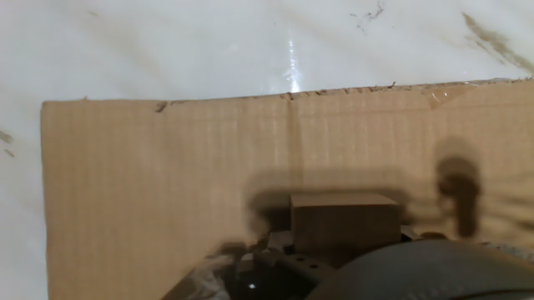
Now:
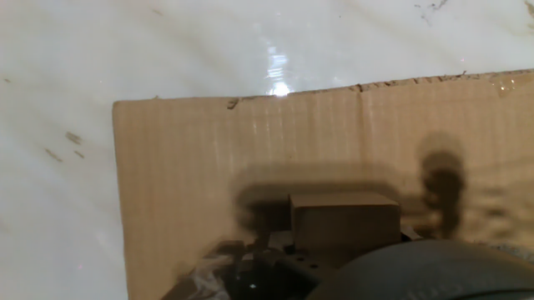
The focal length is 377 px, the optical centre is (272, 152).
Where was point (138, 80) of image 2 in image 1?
[69, 81]
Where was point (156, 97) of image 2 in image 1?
[85, 98]
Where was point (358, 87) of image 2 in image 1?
[288, 95]
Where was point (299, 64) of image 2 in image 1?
[232, 70]
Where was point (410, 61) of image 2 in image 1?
[342, 70]
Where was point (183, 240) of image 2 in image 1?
[107, 243]
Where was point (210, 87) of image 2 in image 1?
[141, 90]
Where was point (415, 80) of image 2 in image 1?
[346, 90]
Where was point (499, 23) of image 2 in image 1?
[434, 34]
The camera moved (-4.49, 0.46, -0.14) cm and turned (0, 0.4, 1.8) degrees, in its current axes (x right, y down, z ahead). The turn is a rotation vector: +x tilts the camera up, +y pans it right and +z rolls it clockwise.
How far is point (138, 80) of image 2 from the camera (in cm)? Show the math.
In image 1: (69, 81)
Lens distortion: small
With the camera's turn undone = (69, 81) rotated by (0, -0.4, -1.8) degrees = (63, 87)
Parallax in x = 63 - 138 = -75 px
Pixels from centre = 63 - 272 = -209 px
Depth = (focal length * move right - pixels from centre * move ahead) / parallax = (377 * (-4.49) - (-209) * (-0.14)) / (-75) = (-1692.73 - 29.26) / (-75) = -1721.99 / (-75) = 23.0 cm
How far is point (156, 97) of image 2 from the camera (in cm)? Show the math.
In image 1: (85, 98)
Lens distortion: small
With the camera's turn undone = (85, 98) rotated by (0, -0.4, -1.8) degrees = (80, 104)
Parallax in x = 80 - 156 = -76 px
Pixels from centre = 80 - 272 = -192 px
Depth = (focal length * move right - pixels from centre * move ahead) / parallax = (377 * (-4.49) - (-192) * (-0.14)) / (-76) = (-1692.73 - 26.88) / (-76) = -1719.61 / (-76) = 22.6 cm
